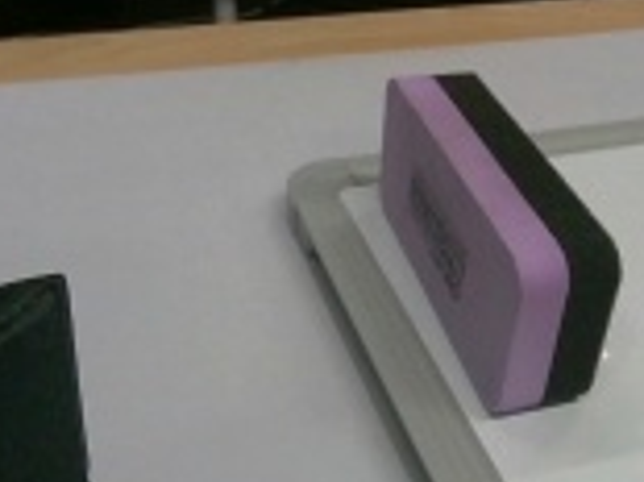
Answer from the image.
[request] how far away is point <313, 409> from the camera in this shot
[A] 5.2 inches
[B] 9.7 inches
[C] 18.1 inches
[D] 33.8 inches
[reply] B
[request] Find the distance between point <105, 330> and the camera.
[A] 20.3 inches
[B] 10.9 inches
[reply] B
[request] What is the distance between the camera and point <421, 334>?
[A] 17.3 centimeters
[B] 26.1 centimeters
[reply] B
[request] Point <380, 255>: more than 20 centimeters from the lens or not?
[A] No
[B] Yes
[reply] B
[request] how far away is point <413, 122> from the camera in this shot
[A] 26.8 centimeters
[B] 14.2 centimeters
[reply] A
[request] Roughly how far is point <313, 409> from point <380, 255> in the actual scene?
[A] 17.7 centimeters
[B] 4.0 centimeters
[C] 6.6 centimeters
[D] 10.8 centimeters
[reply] C
